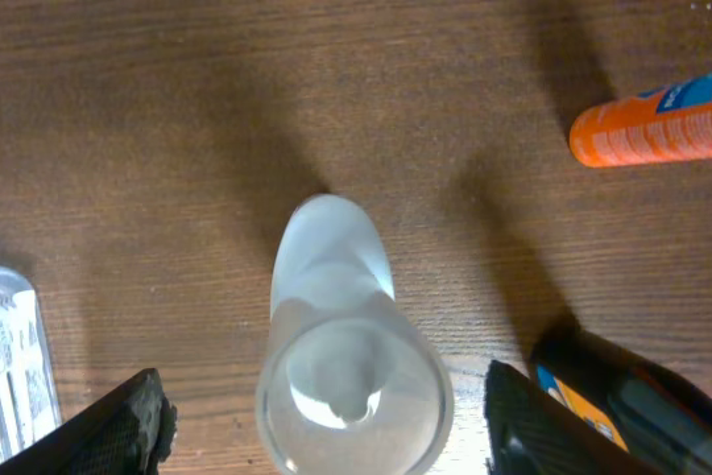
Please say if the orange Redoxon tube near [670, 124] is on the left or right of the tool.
Right.
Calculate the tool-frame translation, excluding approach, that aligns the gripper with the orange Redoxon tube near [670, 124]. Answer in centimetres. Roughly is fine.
Right: 12 centimetres / up: 5 centimetres.
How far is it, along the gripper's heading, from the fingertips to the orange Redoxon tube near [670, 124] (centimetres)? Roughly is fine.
Approximately 7 centimetres.
